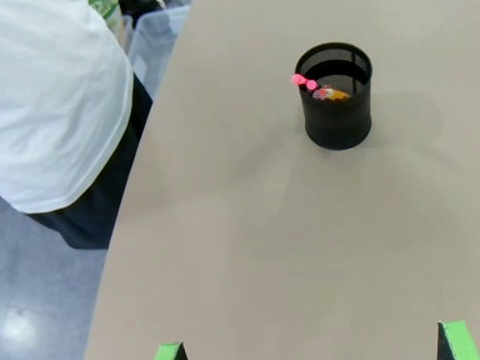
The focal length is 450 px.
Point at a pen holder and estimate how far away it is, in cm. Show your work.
Position in the image: (336, 124)
Opposite edges: (333, 43), (333, 149)
Size in pixels = 149 - 43 = 106 px
True size ≈ 12.4 cm
Depth = focal length · true size / size in pixels = 450 · 12.4 / 106 = 52.6 cm
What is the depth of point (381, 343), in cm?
45.2
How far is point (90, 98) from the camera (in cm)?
62.0
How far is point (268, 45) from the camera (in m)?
0.62
